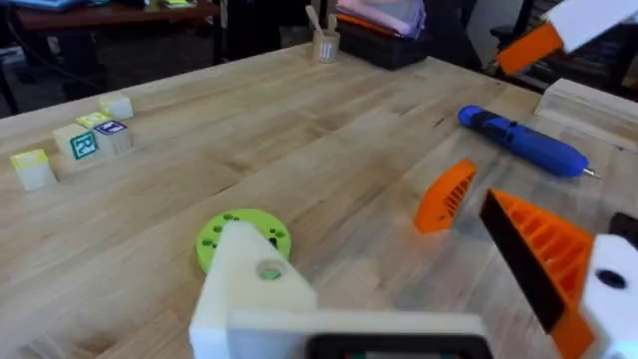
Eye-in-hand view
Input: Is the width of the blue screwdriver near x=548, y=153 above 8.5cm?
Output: No
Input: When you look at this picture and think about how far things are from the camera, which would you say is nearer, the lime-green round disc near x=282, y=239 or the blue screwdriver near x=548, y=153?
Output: The lime-green round disc
